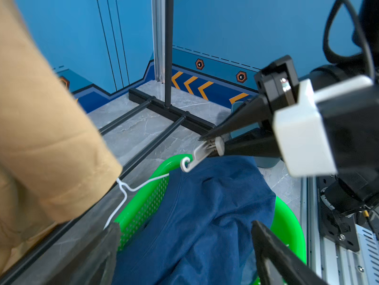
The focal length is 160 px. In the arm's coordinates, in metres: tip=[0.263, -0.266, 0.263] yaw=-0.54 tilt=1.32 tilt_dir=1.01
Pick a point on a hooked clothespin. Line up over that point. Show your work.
Hooked clothespin: at (202, 153)
Where the gripper would land: (178, 281)
Offset right in the image ≈ 0.019 m
Offset up in the image ≈ 0.084 m
Image right, in the arm's axes = (cos(yaw), sin(yaw)) = (cos(-0.54), sin(-0.54)) = (0.858, -0.514)
Image up, in the arm's axes = (-sin(yaw), cos(yaw)) = (0.514, 0.858)
Move = offset right * image right + offset up * image up = 0.019 * (0.858, -0.514) + 0.084 * (0.514, 0.858) = (0.059, 0.062) m
Goal = tip + move = (0.263, -0.266) + (0.059, 0.062) = (0.322, -0.204) m
Length of the move = sqrt(0.059^2 + 0.062^2) = 0.086 m
Lined up before the move (within 0.02 m)? 0.086 >= 0.02, so no
